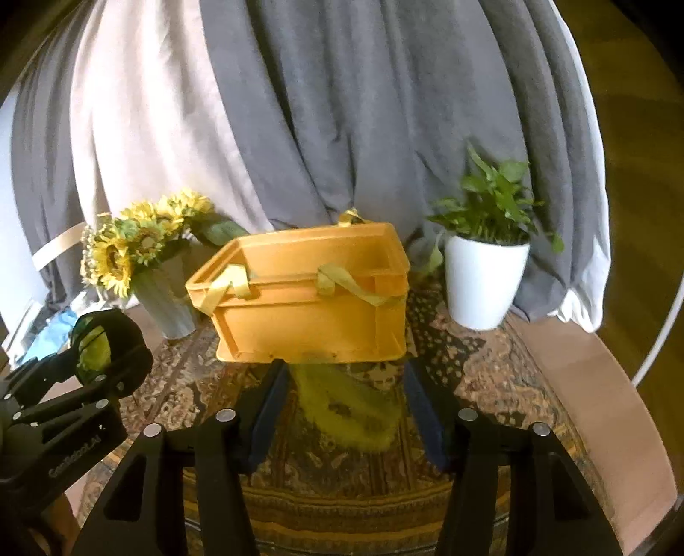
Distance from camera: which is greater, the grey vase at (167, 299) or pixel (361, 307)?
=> grey vase at (167, 299)
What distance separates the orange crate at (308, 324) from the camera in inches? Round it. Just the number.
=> 13
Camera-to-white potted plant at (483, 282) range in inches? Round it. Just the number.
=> 14
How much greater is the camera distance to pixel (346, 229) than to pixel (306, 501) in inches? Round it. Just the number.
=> 10
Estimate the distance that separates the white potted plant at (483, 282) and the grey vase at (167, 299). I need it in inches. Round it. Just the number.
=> 20
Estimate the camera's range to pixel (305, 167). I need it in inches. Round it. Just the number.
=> 17
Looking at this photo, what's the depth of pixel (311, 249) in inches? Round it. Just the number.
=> 18
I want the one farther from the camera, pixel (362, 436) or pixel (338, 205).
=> pixel (338, 205)
